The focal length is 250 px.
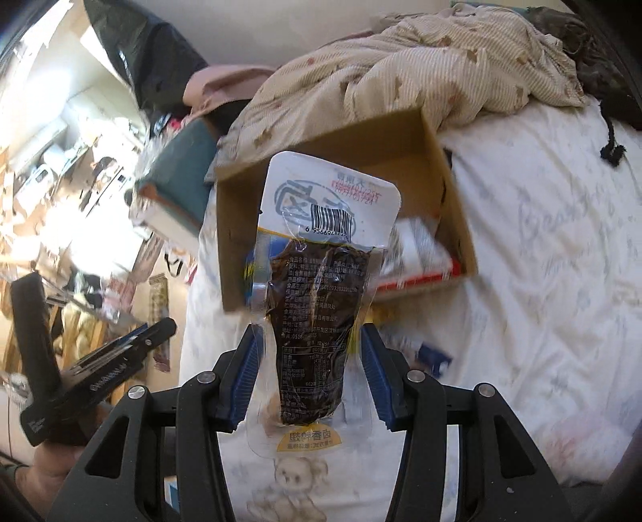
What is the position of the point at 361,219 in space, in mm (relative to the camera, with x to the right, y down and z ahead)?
(23, -22, 111)

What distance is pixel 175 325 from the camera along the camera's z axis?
0.199m

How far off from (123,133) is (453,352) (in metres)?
3.541

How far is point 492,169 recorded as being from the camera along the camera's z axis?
0.904ft

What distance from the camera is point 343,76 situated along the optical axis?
444 millimetres

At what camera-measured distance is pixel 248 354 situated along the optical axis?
92 mm

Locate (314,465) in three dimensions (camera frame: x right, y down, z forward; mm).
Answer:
(4, 221, 210)

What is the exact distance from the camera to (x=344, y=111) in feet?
1.544

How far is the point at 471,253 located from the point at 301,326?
0.162m

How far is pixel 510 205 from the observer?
23.8 centimetres

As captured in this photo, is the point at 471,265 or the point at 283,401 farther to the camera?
the point at 471,265

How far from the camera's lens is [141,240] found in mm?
2404

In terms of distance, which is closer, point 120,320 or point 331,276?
point 331,276

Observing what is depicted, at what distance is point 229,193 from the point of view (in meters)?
0.328

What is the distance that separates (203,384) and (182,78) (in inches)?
46.21

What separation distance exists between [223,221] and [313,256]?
0.802ft

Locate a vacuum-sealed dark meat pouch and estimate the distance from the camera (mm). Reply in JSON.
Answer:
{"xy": [321, 305], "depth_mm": 105}

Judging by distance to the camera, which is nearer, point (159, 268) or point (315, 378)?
point (315, 378)
